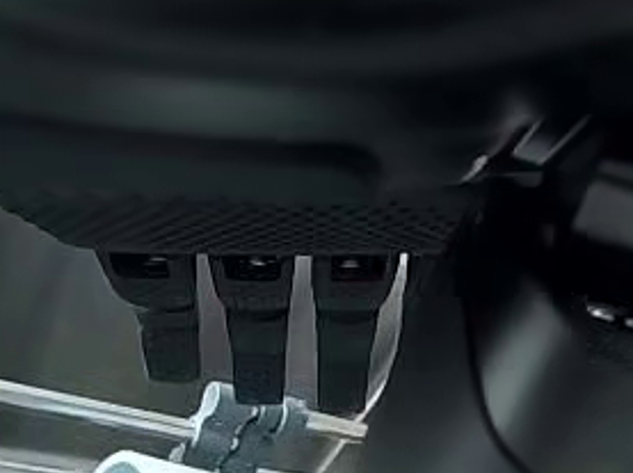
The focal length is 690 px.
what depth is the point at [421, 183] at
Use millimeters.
68 mm.

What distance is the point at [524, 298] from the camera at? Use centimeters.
6.6 cm.

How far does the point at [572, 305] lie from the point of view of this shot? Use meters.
0.063 m.

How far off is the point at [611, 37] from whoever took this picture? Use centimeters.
5.4 cm.

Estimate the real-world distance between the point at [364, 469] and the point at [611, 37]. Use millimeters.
55 mm.

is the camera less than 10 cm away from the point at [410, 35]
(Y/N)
Y.

